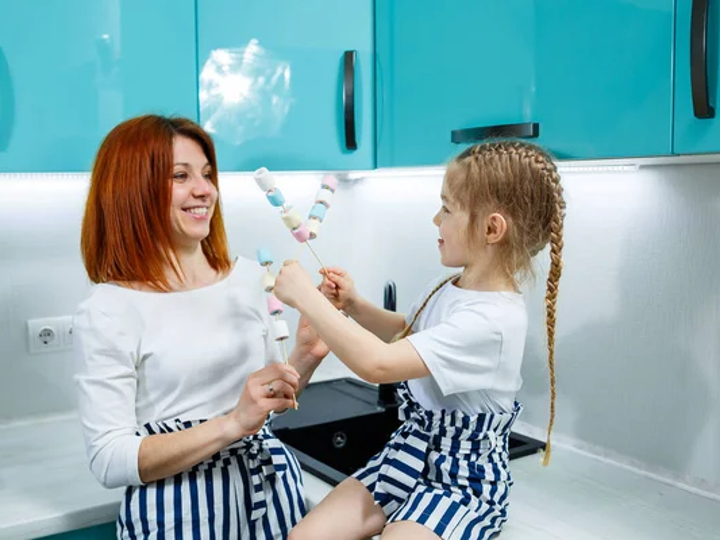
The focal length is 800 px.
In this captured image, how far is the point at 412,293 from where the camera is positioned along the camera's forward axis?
2.11 m

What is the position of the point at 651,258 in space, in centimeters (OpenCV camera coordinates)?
(55, -2, 153)

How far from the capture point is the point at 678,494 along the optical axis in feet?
4.82

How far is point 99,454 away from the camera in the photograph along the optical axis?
1.15 meters

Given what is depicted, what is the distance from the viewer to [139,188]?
4.00 feet

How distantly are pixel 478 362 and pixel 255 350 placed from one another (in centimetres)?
37

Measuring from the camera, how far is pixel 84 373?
1165mm

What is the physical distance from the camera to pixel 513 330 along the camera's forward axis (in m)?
1.21

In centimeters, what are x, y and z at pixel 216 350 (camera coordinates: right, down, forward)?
(-22, 13, 125)

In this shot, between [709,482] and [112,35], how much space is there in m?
1.38

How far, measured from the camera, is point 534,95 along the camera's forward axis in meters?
1.35

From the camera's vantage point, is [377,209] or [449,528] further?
[377,209]

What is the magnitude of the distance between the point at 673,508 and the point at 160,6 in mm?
1325

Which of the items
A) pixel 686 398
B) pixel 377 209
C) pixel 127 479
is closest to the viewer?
pixel 127 479

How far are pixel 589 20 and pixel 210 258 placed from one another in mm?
729

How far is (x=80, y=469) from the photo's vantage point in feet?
5.07

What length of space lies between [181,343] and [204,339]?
0.04 meters

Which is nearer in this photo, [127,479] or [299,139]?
[127,479]

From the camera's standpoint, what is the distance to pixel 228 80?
64.1 inches

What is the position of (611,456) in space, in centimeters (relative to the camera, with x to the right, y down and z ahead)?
(51, 38, 163)

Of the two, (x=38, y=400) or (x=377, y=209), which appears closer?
(x=38, y=400)

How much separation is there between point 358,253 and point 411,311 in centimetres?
84

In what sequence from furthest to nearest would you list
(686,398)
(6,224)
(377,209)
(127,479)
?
(377,209) > (6,224) > (686,398) > (127,479)
